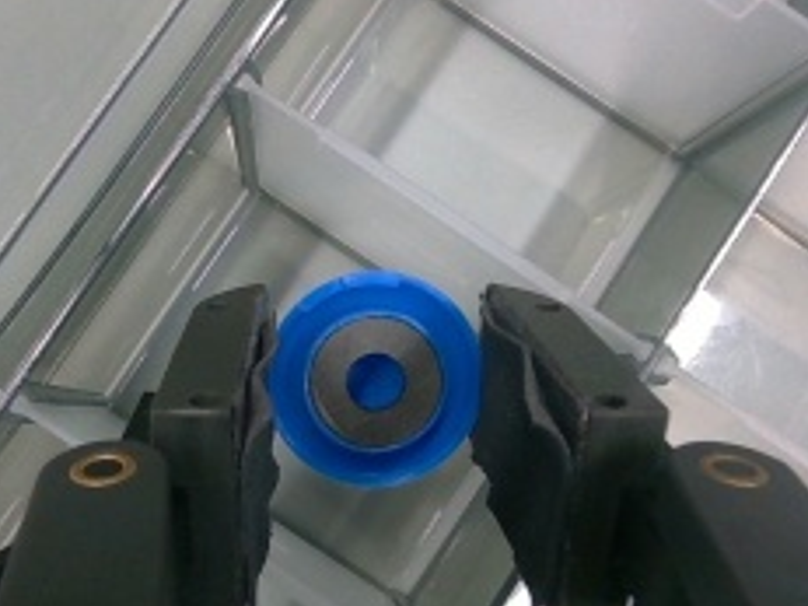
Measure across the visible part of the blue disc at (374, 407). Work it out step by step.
Real size ≈ 2.8 cm
Edges: (374, 271), (374, 485)
Apparent size = 485 - 271 = 214 px
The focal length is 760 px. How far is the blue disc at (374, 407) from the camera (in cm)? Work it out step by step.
Depth = focal length × real size / apparent size = 760 × 2.8 / 214 = 9.9 cm
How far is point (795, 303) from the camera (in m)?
0.139
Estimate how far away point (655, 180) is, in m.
0.139
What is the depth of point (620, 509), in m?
0.076
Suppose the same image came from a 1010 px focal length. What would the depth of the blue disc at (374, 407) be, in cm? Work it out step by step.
Depth = focal length × real size / apparent size = 1010 × 2.8 / 214 = 13.2 cm
